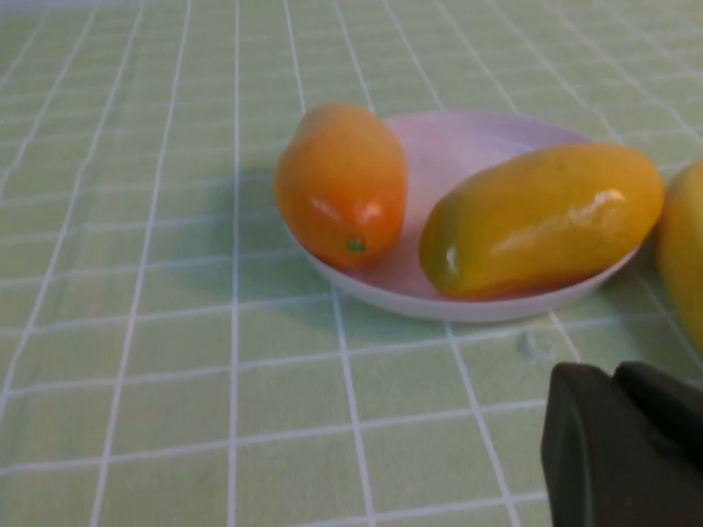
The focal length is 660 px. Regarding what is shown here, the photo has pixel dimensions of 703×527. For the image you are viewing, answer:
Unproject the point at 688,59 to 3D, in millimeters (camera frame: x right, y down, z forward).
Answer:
(253, -158, 495)

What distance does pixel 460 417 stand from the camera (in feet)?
0.845

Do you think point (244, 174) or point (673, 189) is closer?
point (673, 189)

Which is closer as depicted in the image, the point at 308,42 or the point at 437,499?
the point at 437,499

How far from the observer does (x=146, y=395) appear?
276 mm

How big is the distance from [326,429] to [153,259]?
0.147 metres

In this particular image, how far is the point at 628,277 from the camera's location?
1.032 feet

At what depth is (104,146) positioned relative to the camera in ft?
1.469

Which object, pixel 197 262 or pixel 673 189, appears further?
pixel 197 262

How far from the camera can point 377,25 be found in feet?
1.919

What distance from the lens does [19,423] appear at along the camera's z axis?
0.269m

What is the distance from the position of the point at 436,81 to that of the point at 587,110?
0.361ft

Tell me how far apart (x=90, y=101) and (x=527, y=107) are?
1.055 feet

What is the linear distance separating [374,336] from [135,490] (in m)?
0.114

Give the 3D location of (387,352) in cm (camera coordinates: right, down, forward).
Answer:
(1.7, 3.5, 28.6)

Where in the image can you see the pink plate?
(483,307)

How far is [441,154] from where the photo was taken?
408 mm

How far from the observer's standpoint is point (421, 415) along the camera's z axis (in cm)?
26.0
